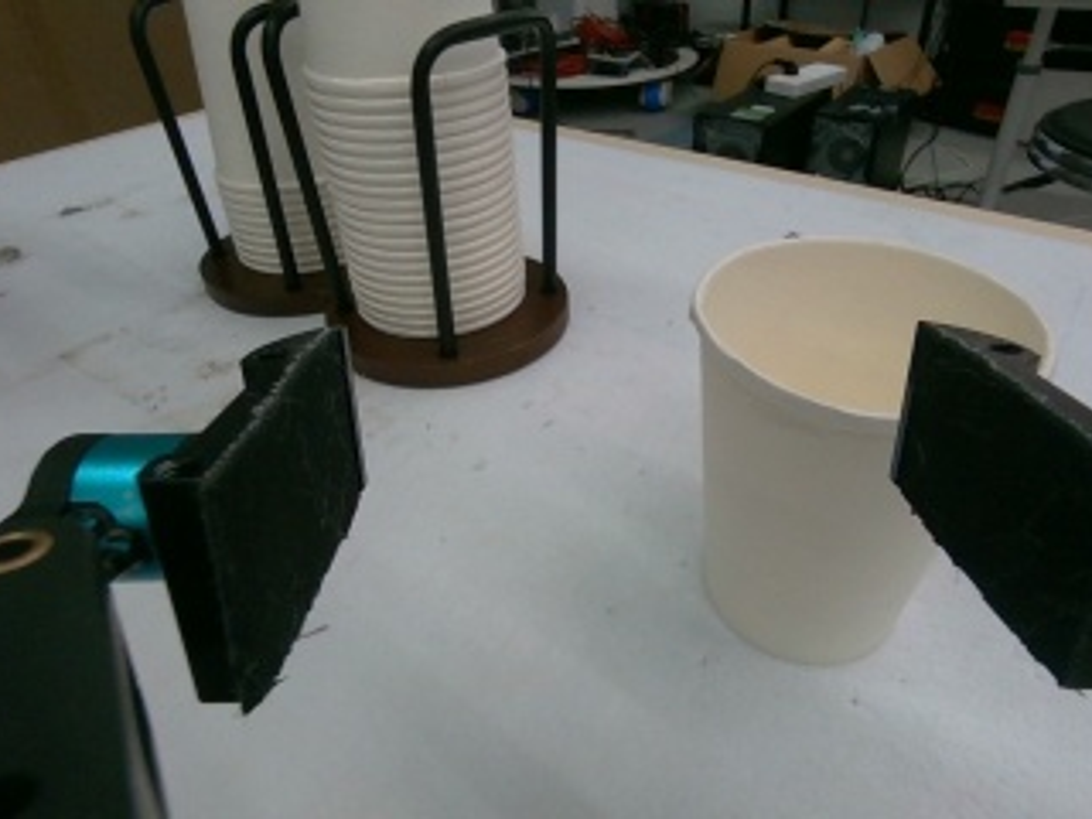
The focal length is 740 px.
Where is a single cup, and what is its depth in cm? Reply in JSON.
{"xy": [820, 496], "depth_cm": 15.2}
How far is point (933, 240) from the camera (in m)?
0.393
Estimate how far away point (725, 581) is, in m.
0.194
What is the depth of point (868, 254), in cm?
18.4
